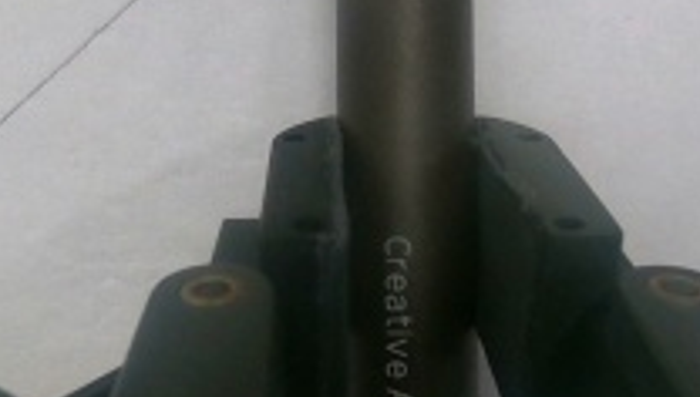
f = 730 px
- How far does the slim dark brown handle near [408, 102] lie from the point of view of this shot in centimetres?
= 9.1
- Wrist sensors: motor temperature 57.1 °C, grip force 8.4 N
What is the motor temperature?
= 57.1 °C
- Compared with the spot at pixel [247, 156], is the spot at pixel [583, 203] closer to the camera? Answer yes or no.
= yes
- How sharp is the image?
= The image is rather soft and slightly blurry.
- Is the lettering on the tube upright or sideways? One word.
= Sideways
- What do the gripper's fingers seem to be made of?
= They seem to be made of dark plastic.
- Work out how far the spot at pixel [68, 119] is from the spot at pixel [247, 156]. I need it in centimetres.
= 2.7
- Looking at this photo, would you say the spot at pixel [186, 45] is nearer to the camera than the spot at pixel [301, 291]? Answer yes or no.
= no
